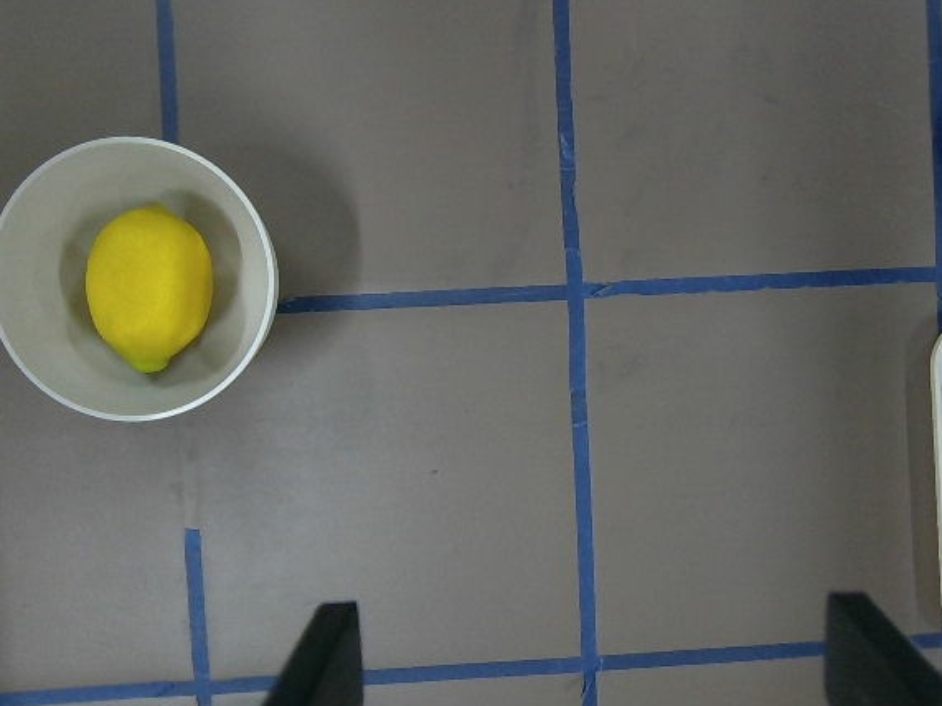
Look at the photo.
[request] By how much, and which way, is the bowl at (53, 218) off to the side of the gripper? Answer in a sentence.
[reply] To be in line with the bowl at (53, 218), the fingertips should slide 27.9 centimetres to the left.
[request] By how much, and which way, is the lemon off to the side of the gripper? Answer in a sentence.
[reply] To be in line with the lemon, the fingertips should slide 22.0 centimetres to the left.
[request] Could you estimate how far the lemon is from the camera? Answer in a sentence.
[reply] Looking through the camera, the lemon is about 41.5 centimetres away.
